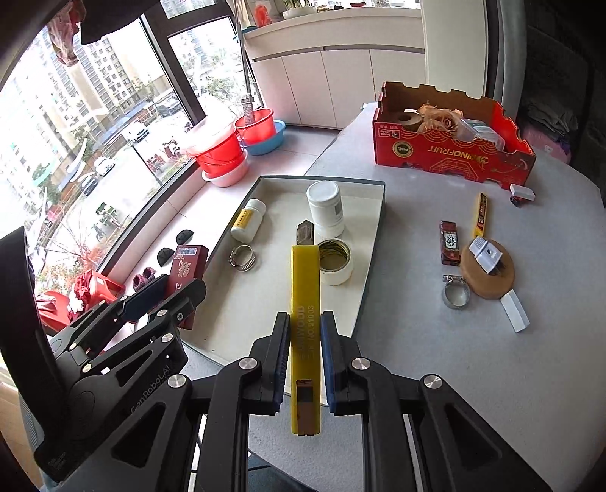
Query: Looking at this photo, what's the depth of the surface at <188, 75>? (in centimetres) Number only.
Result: 100.5
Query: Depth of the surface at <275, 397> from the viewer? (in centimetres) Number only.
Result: 6.7
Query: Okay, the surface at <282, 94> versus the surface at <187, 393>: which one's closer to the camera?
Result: surface at <187, 393>
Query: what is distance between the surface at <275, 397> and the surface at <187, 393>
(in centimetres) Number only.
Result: 3.0
